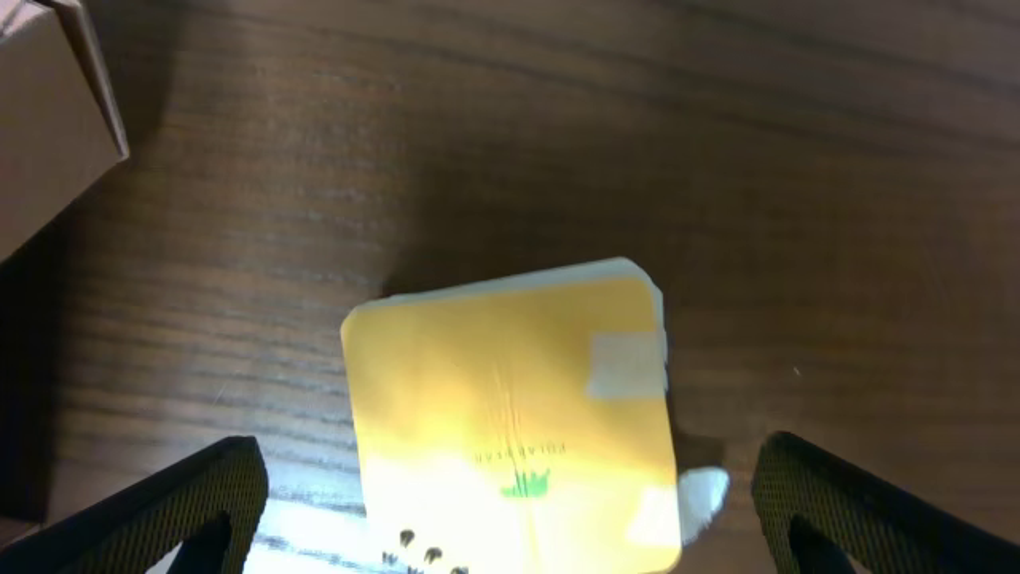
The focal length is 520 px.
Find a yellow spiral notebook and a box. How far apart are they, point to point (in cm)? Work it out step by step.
Yellow spiral notebook: at (507, 367), depth ~ 12.8 cm
Box: at (61, 128), depth ~ 11.6 cm
Offset across the image ~ 11.5 cm
Depth offset = 12.8 - 11.6 = 1.2 cm
Straight-line distance = sqrt(offset across the image**2 + depth offset**2) = sqrt(11.5**2 + 1.2**2) = 11.6 cm
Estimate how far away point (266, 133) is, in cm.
14.4
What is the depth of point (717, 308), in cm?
15.2
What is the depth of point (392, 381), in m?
0.125
